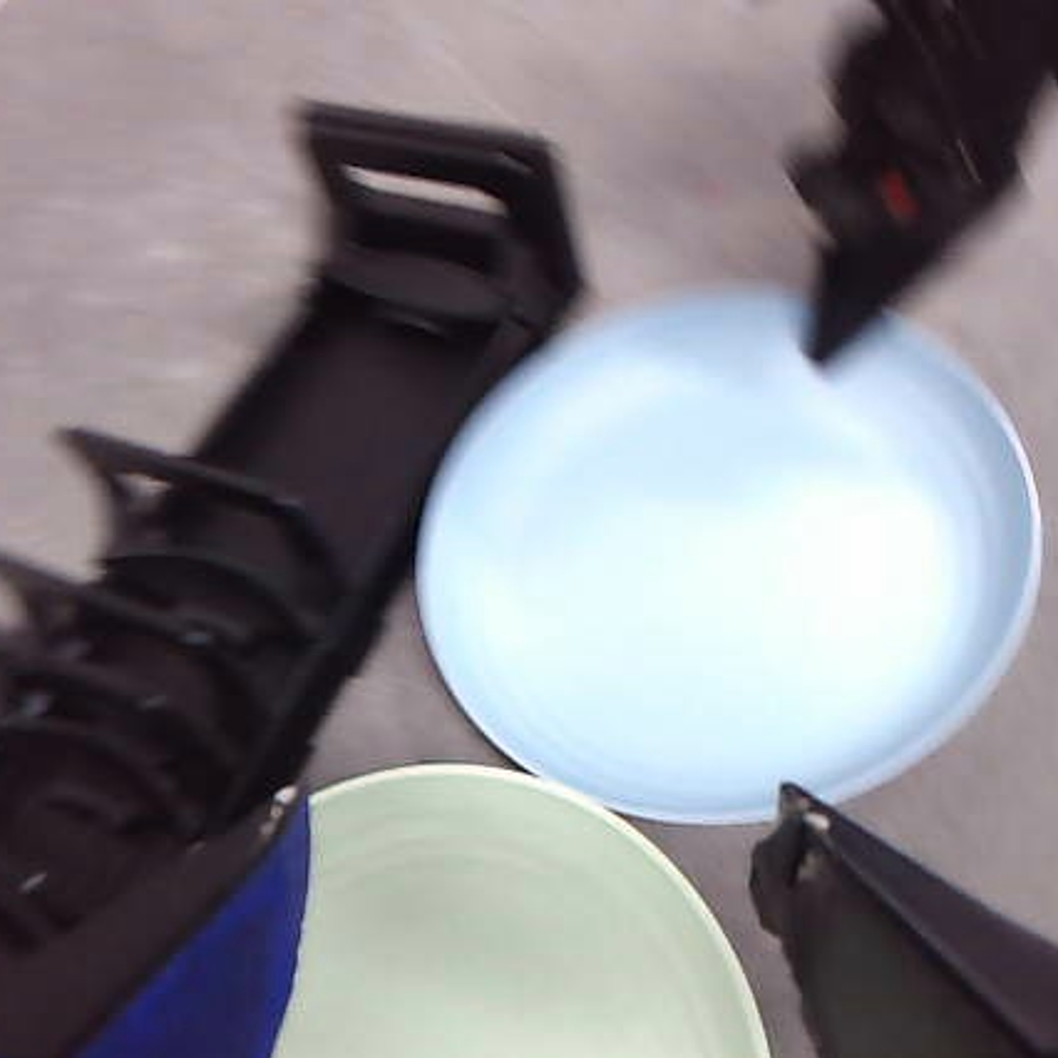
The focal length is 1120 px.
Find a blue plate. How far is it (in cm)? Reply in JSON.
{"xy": [726, 569], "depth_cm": 39.6}
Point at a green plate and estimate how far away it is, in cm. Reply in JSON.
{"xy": [520, 1017], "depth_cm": 33.9}
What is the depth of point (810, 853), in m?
0.117
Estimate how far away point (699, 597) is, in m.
0.394
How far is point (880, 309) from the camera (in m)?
0.387
